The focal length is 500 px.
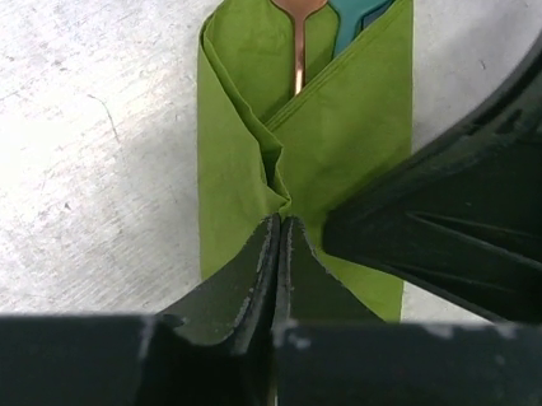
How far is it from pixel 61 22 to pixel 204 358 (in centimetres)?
18.0

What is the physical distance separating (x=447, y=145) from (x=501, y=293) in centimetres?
4.8

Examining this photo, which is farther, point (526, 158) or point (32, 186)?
point (32, 186)

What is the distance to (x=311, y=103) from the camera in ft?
0.666

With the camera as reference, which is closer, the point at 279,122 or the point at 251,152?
the point at 251,152

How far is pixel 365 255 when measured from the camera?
0.561ft

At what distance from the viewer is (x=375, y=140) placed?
0.688 ft

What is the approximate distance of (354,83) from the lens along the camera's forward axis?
20.6 centimetres

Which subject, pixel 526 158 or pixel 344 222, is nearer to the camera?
pixel 526 158

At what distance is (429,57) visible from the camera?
0.222m

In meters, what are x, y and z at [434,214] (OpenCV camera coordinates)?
(0.051, 0.004, 0.153)

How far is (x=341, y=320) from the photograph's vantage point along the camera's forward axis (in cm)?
7.7

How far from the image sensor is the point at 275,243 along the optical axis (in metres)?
0.119

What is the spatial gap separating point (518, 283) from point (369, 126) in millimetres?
90

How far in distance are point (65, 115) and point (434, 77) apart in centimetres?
15.9

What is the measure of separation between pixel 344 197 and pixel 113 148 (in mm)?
94

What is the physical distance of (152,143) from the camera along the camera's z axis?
0.657ft

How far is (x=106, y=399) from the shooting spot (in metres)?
0.032

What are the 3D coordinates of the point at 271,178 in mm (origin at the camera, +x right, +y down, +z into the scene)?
(0, -8, 165)

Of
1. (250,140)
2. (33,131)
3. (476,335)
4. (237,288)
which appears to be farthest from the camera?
(33,131)

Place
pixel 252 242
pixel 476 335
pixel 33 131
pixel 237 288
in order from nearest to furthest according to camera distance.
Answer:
pixel 476 335, pixel 237 288, pixel 252 242, pixel 33 131

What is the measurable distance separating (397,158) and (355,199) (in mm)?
52

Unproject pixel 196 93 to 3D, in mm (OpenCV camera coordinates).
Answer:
(-30, -44, 201)
